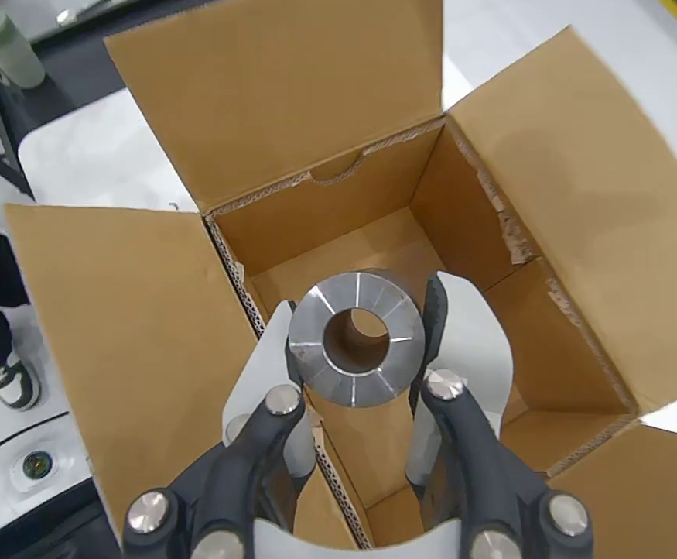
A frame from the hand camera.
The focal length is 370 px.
Please tell me the depth of the box at (323,71) as seen from the camera.
Answer: 27.3 cm.
Please tell me the depth of pixel (83,304) as seen from the camera.
Answer: 21.4 cm.
Please tell me the depth of pixel (158,478) as seen from the camera.
Answer: 19.2 cm.
Please tell me the depth of pixel (607,383) as seen from the camera.
Answer: 27.3 cm.
Please tell me the depth of pixel (220,261) as seen from the camera.
Answer: 29.4 cm.
Please tell me the depth of pixel (453,319) as seen from the camera.
Answer: 9.5 cm.
How far from the camera would you say pixel (145,289) is?
Answer: 24.0 cm.
